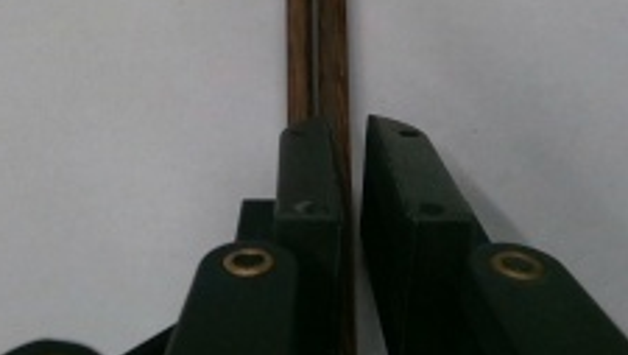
What's the camera depth reading for the surface at 291,353?
Answer: 56 millimetres
What's the camera depth reading for the surface at 428,199?
Answer: 76 millimetres
What's the camera depth reading for the surface at 411,40?
Answer: 130 millimetres
What's the camera depth reading for the surface at 85,294?
Answer: 118 millimetres
What's the camera depth reading for the surface at 322,244?
Answer: 74 millimetres
